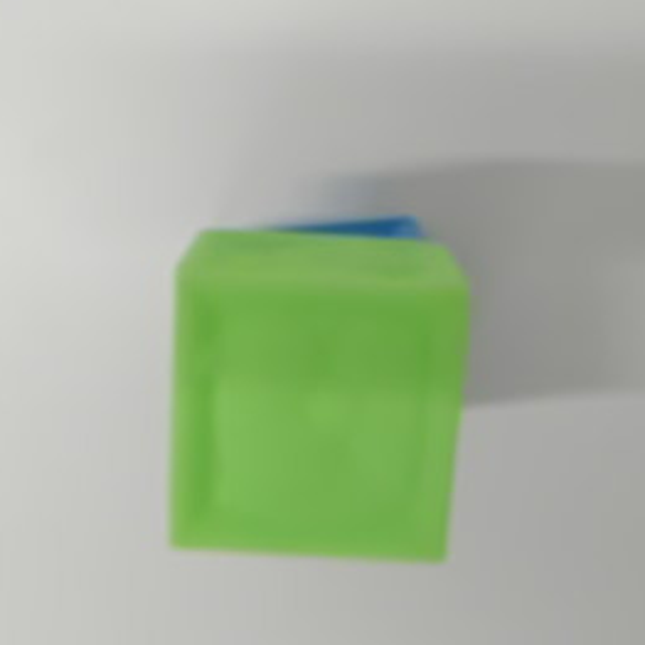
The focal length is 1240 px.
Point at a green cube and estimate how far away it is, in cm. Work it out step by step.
Position in the image: (323, 345)
Edges: (176, 385), (461, 402)
Size in the image = √((461 - 176)² + (402 - 385)²) = 286 px
Actual size ≈ 5.3 cm
Depth = focal length × actual size / size in the image = 1240 × 5.3 / 286 = 23.0 cm
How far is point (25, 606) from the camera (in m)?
0.356
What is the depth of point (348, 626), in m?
0.357
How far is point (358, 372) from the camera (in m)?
0.227
